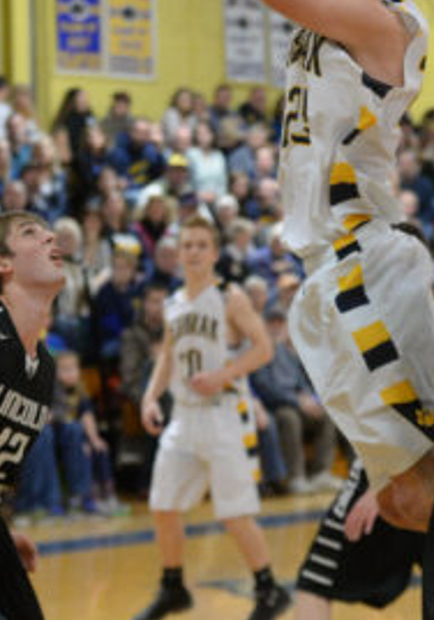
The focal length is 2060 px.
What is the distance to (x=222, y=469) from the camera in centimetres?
885

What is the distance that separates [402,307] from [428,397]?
21cm

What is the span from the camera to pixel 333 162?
188 inches

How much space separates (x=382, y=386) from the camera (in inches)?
183

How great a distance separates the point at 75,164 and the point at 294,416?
119 inches

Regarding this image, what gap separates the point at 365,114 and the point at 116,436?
9.33m

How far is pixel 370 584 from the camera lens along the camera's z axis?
6.62 metres

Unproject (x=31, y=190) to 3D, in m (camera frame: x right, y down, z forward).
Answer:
(-1.33, -0.86, 14.91)

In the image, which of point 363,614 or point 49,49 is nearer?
point 363,614

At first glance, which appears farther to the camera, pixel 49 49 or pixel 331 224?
pixel 49 49

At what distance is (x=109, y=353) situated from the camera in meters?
13.9

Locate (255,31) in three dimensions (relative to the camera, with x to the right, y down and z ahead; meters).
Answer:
(0.37, -2.74, 20.21)

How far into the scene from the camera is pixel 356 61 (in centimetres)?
471

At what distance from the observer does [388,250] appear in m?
4.74

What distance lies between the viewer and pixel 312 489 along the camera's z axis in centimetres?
1419

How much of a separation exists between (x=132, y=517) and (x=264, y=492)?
4.58ft

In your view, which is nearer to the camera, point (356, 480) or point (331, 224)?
point (331, 224)

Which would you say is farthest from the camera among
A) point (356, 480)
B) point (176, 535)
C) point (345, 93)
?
point (176, 535)

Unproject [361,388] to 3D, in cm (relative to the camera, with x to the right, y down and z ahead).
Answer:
(33, 18, 465)

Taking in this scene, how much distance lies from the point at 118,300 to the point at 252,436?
4.93 m

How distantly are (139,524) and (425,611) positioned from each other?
8.12m

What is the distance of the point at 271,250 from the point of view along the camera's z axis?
1536cm

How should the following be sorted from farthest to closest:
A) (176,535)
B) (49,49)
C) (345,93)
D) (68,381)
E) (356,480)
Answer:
(49,49)
(68,381)
(176,535)
(356,480)
(345,93)
